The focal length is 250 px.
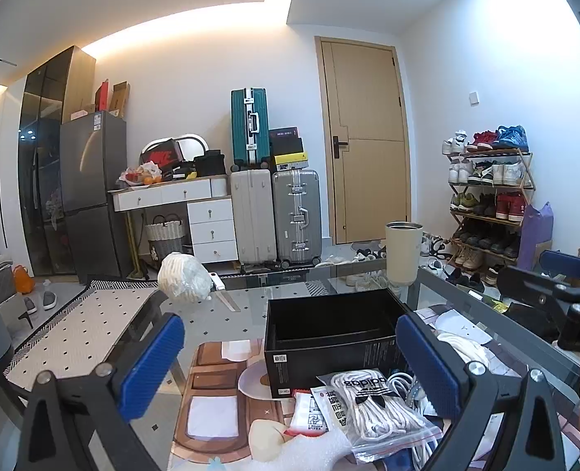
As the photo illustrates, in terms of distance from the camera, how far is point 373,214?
2461 mm

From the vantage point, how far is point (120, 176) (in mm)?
1642

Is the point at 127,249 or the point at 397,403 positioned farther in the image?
the point at 127,249

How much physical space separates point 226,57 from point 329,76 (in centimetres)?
101.1

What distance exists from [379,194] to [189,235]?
1.828 metres

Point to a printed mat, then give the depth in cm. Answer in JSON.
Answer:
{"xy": [210, 379], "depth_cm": 27.3}

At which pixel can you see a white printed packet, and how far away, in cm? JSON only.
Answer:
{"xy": [313, 410], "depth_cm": 19.8}

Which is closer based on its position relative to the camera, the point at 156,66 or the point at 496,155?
the point at 496,155

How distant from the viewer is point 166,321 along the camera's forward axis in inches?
3.63

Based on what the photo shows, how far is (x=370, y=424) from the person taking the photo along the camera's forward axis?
0.148 meters

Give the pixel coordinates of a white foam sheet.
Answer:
(293, 461)

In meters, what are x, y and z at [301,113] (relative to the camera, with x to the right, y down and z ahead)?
(0.105, -1.121, 2.137)

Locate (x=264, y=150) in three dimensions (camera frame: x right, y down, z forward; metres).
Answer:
(-0.191, -0.629, 1.790)

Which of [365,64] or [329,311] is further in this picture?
[365,64]

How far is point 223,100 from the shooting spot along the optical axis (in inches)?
79.23

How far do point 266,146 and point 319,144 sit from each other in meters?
0.645

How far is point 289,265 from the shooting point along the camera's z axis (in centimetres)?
191.4

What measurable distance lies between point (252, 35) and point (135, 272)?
2475 millimetres

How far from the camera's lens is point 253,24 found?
73.10 inches

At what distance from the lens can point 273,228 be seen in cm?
185.9
